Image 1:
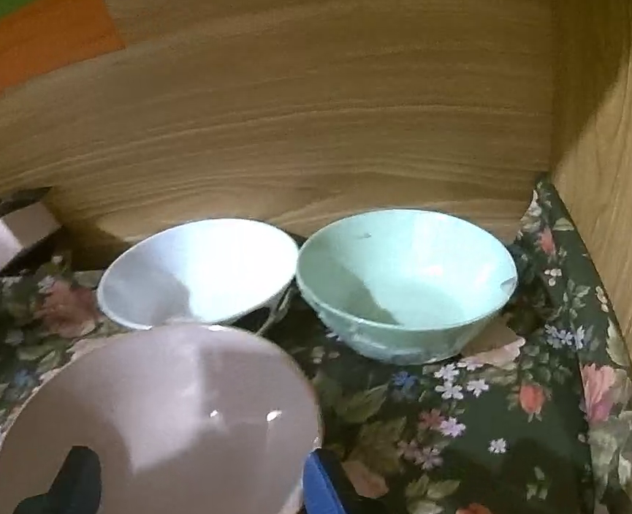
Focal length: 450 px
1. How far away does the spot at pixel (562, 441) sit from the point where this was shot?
Estimated at 0.215 m.
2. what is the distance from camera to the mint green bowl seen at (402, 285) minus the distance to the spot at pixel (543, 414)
0.108 m more distance.
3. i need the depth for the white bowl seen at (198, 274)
It's 0.364 m away.
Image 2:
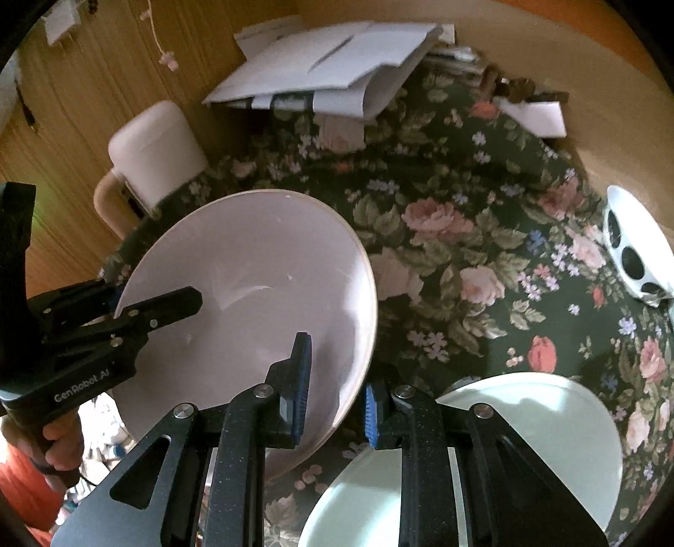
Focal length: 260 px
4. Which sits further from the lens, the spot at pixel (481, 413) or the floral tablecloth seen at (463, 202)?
The floral tablecloth seen at (463, 202) is further away.
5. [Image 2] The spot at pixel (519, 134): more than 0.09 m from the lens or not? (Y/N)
Y
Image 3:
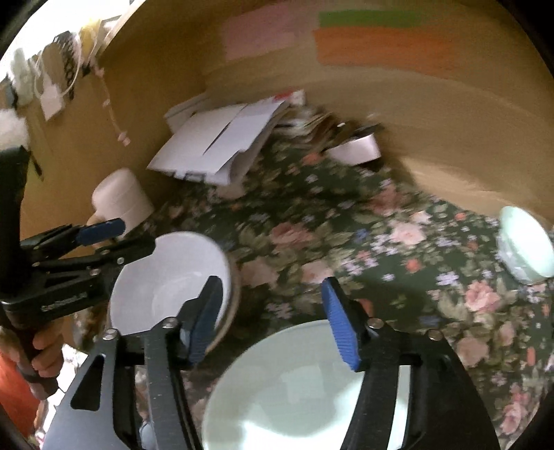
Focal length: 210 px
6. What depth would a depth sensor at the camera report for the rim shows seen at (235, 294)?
0.182 m, roughly.
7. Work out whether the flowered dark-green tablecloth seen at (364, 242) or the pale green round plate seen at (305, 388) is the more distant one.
Looks like the flowered dark-green tablecloth.
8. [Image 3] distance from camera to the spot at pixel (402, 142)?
The camera is 0.270 m from the spot at pixel (402, 142).
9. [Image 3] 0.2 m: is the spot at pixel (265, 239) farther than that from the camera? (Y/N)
Y
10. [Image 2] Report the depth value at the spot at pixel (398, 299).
I'd say 0.170 m.
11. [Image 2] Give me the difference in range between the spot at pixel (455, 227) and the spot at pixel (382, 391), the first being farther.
0.114 m more distance.
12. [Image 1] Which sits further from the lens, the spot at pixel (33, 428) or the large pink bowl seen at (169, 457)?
The large pink bowl seen at (169, 457), by depth.
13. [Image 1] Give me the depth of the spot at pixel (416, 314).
That's 0.316 m.
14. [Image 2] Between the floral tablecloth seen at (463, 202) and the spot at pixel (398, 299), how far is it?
~0.116 m
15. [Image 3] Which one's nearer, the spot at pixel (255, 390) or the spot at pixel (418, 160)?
The spot at pixel (255, 390) sits closer.
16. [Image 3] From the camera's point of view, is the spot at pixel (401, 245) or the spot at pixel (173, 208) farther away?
Probably the spot at pixel (173, 208).
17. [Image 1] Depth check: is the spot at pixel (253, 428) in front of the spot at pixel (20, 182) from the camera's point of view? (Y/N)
Y
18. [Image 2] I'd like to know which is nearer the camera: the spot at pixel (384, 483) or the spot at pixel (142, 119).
The spot at pixel (384, 483).
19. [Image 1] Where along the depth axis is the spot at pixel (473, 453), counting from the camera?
0.216 m from the camera.
